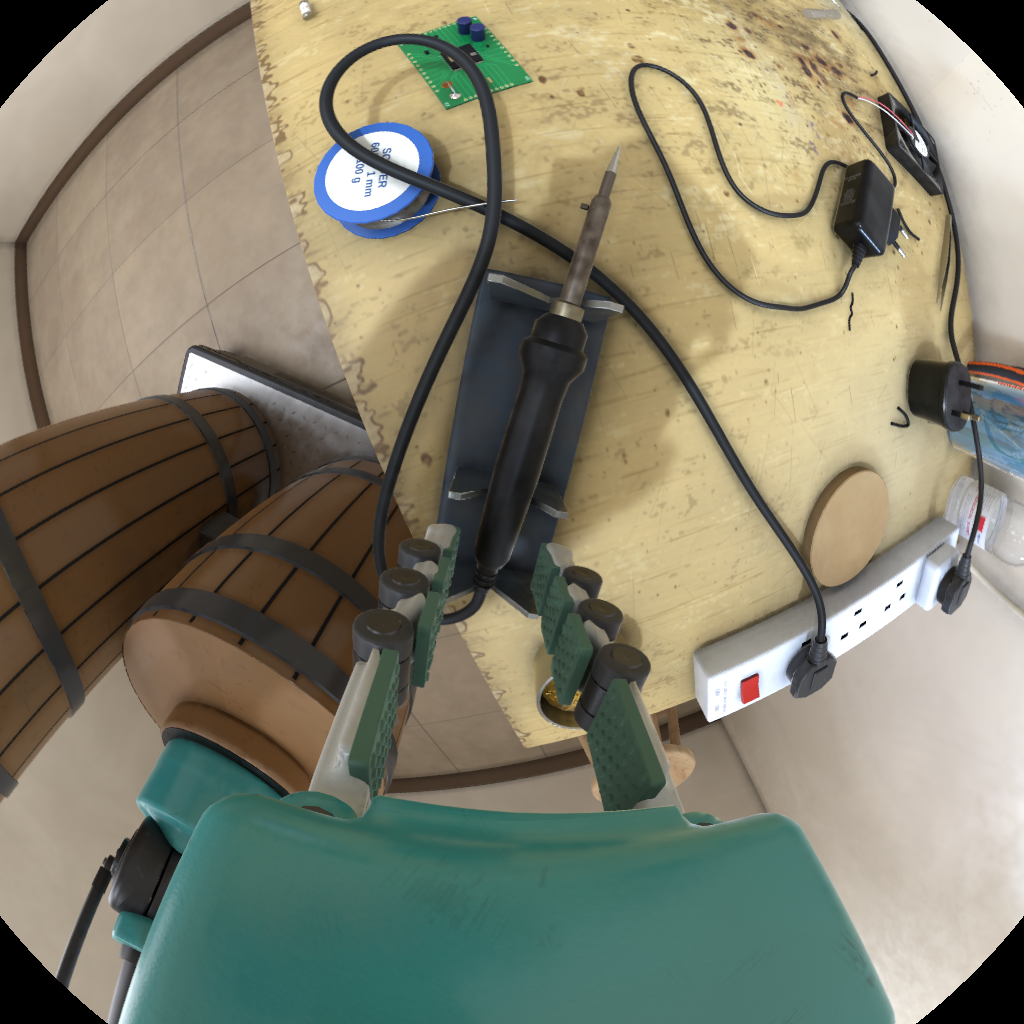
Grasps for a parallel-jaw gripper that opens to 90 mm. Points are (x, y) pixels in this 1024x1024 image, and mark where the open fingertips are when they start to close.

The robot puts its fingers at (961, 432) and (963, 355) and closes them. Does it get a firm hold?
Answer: No

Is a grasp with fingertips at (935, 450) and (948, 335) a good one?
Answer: Yes

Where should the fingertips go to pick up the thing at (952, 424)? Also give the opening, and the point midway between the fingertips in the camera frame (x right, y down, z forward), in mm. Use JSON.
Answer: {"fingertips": [[942, 442], [950, 346]], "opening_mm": 71, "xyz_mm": [311, -83, 145]}

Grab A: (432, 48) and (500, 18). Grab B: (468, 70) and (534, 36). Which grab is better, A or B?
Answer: A

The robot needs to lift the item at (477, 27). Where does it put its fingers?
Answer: [[448, 45], [492, 24]]

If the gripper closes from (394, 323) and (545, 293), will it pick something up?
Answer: No

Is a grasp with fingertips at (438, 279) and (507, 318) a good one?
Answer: Yes

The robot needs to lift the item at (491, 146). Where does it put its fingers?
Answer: [[433, 296], [522, 285]]

